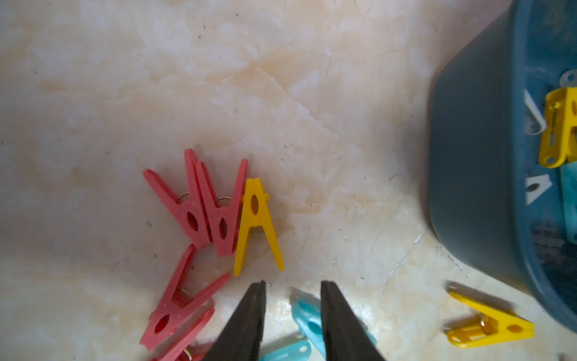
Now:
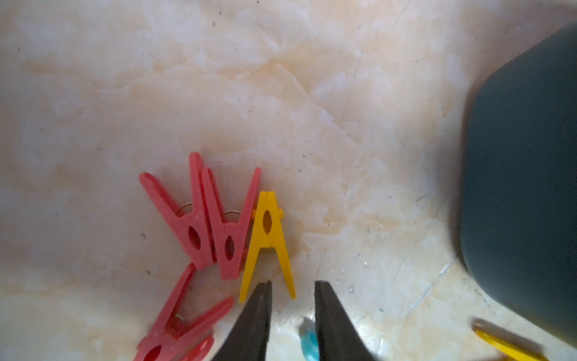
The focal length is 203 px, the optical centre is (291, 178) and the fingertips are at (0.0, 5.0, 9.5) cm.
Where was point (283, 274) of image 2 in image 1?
[272, 251]
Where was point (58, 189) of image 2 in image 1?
[74, 188]
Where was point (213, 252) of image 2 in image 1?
[209, 233]
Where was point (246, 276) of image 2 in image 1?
[239, 253]
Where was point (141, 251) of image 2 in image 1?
[148, 237]
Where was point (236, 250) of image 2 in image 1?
[229, 230]
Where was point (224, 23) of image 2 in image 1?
[209, 35]
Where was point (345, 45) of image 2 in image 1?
[317, 46]
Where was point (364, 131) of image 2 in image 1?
[337, 121]
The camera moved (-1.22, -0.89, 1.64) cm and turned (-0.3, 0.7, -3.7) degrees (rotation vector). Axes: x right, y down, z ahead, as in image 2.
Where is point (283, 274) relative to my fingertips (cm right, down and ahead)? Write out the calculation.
Match in image 1: (272, 251)
Lens distortion: small
With the camera's turn undone = (272, 251) rotated by (0.3, -0.7, 3.7) degrees = (265, 248)
Parallax in y = 248 - 274 = -26 px
Pixels from centre = 248 - 178 = 70 px
Depth = (focal length · move down - pixels from centre · move ahead) / parallax = (203 · (-0.89) - 70 · 1.64) / (-26) = (-180.67 - 114.8) / (-26) = -295.47 / (-26) = 11.4 cm
Right of the camera ≈ -0.4 cm
Down from the camera ≈ 5.1 cm
From the fingertips = (right, down, depth) - fingertips = (-0.4, 5.1, 11.4) - (0.0, 5.0, 9.5) = (-0.4, 0.1, 1.9) cm
Between the fingers? no
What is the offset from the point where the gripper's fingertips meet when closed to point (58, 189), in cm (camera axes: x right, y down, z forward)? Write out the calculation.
Match in image 1: (74, 188)
Lens distortion: small
With the camera's turn undone = (74, 188) rotated by (0.3, -0.7, 3.7) degrees = (68, 173)
Parallax in y = 173 - 189 = -16 px
Pixels from centre = 173 - 178 = -5 px
Depth = (focal length · move down - pixels from centre · move ahead) / parallax = (203 · (-0.89) - (-5) · 1.64) / (-16) = (-180.67 - (-8.2)) / (-16) = -172.47 / (-16) = 10.8 cm
Right of the camera = (x - centre x) · depth / focal length = (58 - 291) · 10.8 / 203 = -12.4 cm
Down from the camera = (y - centre y) · depth / focal length = (189 - 178) · 10.8 / 203 = 0.6 cm
From the fingertips = (right, down, depth) - fingertips = (-12.4, 0.6, 10.8) - (0.0, 5.0, 9.5) = (-12.4, -4.4, 1.3) cm
Between the fingers? no
